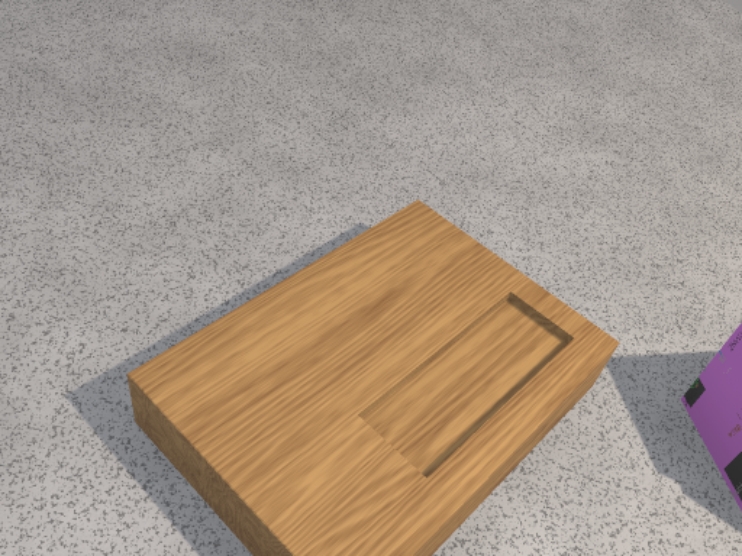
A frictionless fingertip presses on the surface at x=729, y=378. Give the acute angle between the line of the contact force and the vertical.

90 degrees

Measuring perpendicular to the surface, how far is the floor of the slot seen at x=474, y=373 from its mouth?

0.007 metres

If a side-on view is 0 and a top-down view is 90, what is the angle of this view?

46 degrees

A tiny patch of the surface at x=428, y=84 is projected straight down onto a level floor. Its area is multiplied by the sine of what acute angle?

90 degrees

